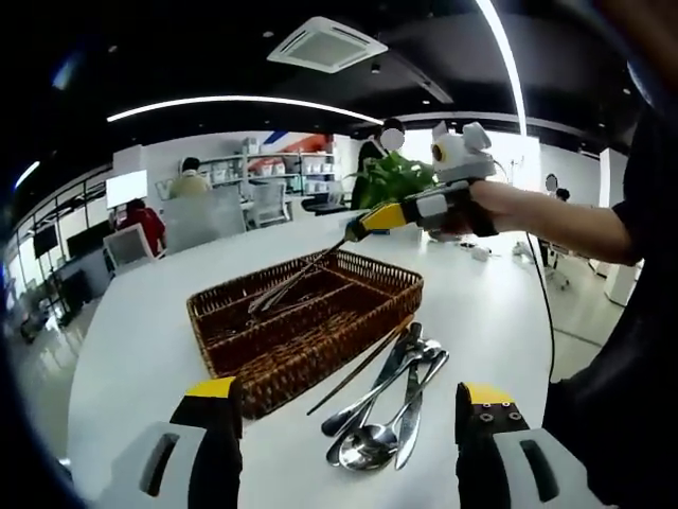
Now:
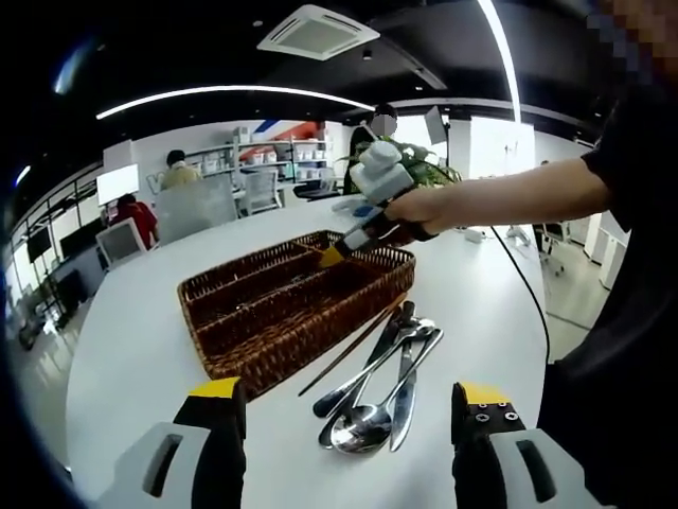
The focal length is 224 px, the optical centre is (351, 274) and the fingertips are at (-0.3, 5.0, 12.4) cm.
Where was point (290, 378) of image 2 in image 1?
[299, 397]
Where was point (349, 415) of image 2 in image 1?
[357, 434]
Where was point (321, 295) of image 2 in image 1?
[330, 315]
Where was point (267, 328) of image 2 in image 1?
[276, 346]
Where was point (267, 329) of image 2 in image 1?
[276, 347]
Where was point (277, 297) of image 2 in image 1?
[286, 317]
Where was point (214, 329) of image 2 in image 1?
[224, 347]
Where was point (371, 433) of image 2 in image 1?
[378, 452]
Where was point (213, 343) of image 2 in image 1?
[223, 360]
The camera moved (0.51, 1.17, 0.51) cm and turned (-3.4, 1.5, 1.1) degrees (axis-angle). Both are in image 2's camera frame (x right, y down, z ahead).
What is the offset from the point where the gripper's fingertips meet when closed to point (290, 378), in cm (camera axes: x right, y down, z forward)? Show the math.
In image 1: (299, 397)
Lens distortion: too large to triangulate
Estimated depth: about 21.6 cm
Right of the camera: about -6.5 cm
Down from the camera: about 11.1 cm
From the fingertips = (right, down, depth) - fingertips = (-6.5, 11.1, 21.6) - (-0.3, 5.0, 12.4) = (-6.2, 6.1, 9.2) cm
Is that point where the fingertips would close? no
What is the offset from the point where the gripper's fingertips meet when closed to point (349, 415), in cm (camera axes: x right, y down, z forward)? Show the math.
In image 1: (357, 434)
Lens distortion: too large to triangulate
Estimated depth: about 15.2 cm
Right of the camera: about -0.2 cm
Down from the camera: about 11.1 cm
From the fingertips = (right, down, depth) - fingertips = (-0.2, 11.1, 15.2) - (-0.3, 5.0, 12.4) = (0.1, 6.1, 2.8) cm
Is that point where the fingertips would close? no
